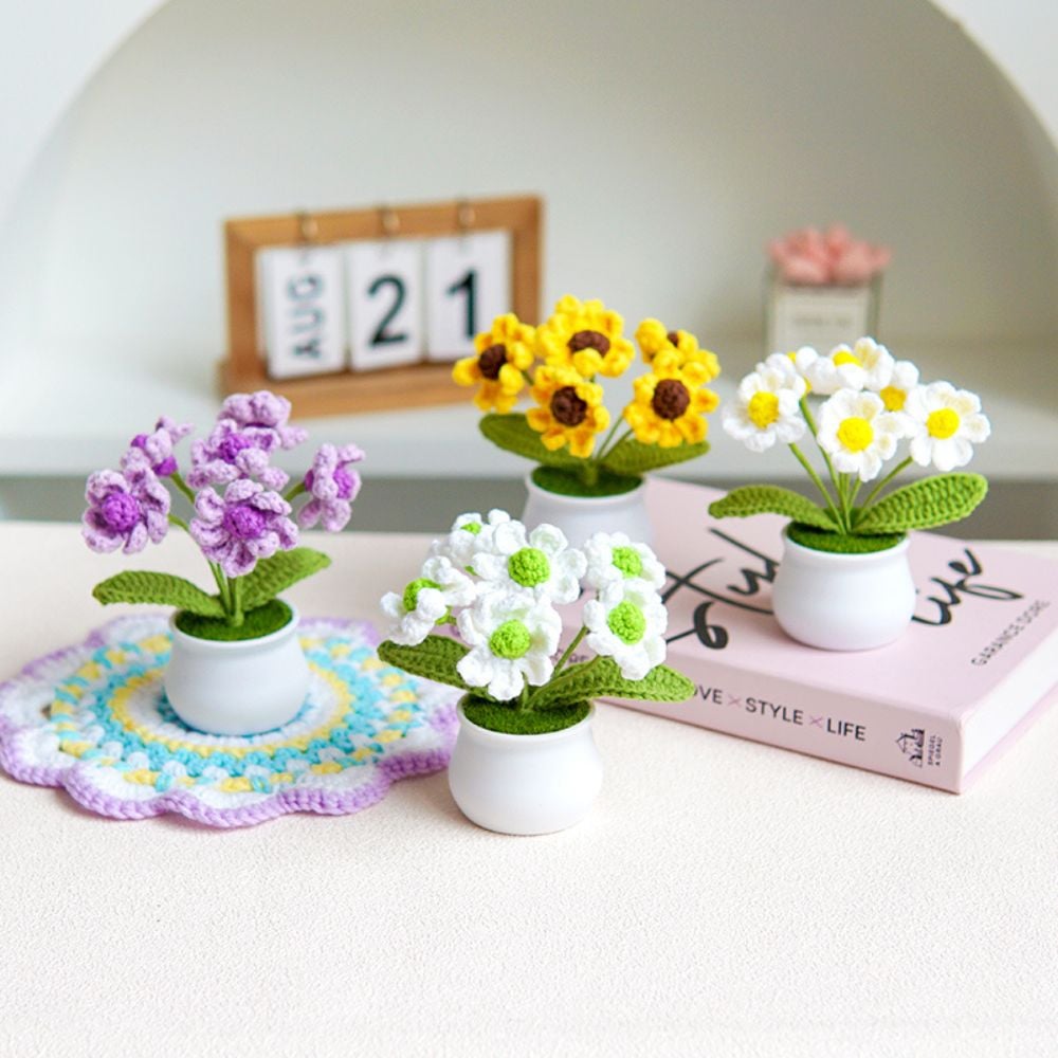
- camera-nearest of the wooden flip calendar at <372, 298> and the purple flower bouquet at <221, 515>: the purple flower bouquet
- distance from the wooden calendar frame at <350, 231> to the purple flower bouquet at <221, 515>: 0.7 m
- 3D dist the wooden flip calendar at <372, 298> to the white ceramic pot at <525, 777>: 0.7 m
